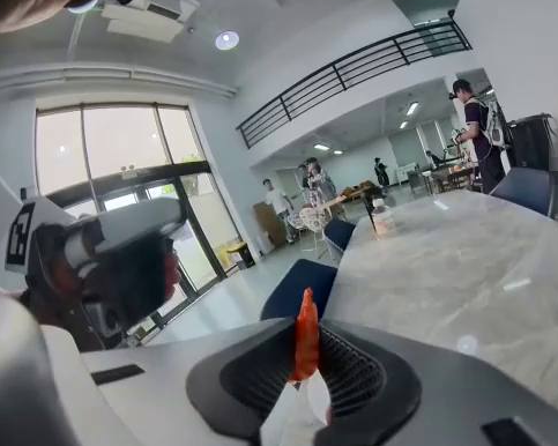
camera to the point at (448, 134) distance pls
15.6 ft
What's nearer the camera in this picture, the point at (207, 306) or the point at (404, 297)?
the point at (404, 297)
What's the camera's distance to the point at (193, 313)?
9.1 ft
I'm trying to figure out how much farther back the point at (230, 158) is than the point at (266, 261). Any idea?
2.2 ft
